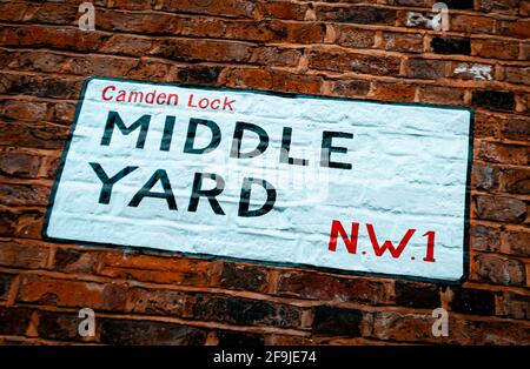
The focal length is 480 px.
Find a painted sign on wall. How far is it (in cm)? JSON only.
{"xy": [266, 176], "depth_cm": 98.1}
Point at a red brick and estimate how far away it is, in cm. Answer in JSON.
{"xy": [332, 288], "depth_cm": 92.7}
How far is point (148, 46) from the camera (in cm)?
106.6
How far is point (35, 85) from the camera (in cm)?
103.8
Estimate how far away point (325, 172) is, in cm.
98.1
